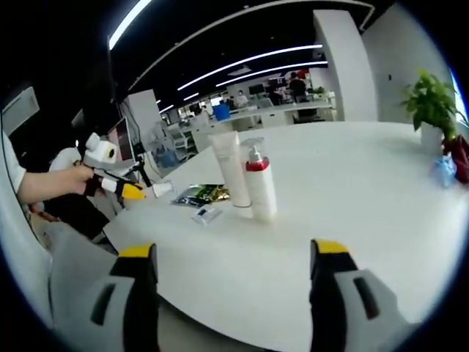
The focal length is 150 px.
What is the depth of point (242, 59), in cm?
380.3
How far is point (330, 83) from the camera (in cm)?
384.6
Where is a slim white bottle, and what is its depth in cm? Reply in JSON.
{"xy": [259, 180], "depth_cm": 25.9}
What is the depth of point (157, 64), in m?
2.79
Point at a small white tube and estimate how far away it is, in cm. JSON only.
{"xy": [225, 143], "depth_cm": 26.8}
